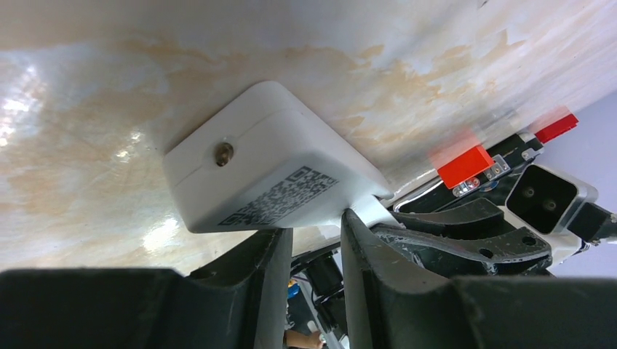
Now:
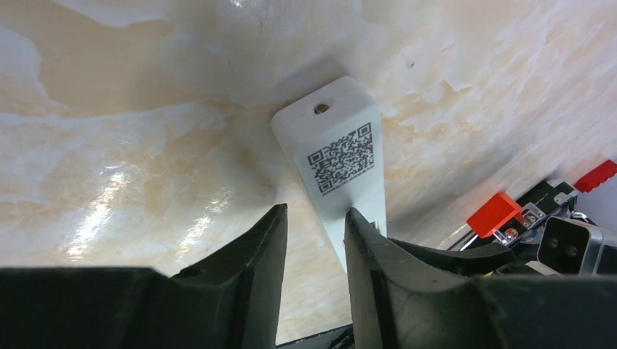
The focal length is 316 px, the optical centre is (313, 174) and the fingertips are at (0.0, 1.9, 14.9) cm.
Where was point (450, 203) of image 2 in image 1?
[432, 158]
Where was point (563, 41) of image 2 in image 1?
out of view
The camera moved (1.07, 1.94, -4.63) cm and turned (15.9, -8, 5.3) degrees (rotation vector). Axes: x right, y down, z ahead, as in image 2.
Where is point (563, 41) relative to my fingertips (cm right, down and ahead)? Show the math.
In image 1: out of view, so can't triangulate
Estimated depth ≈ 17.6 cm
Right of the camera ≈ 14.2 cm
Down from the camera ≈ -7.6 cm
From the fingertips = (right, down, depth) − fingertips = (14.2, -7.6, 17.6) − (0.0, 1.9, 14.9) = (14.2, -9.5, 2.7) cm
Would the fingertips close on that exact spot? no
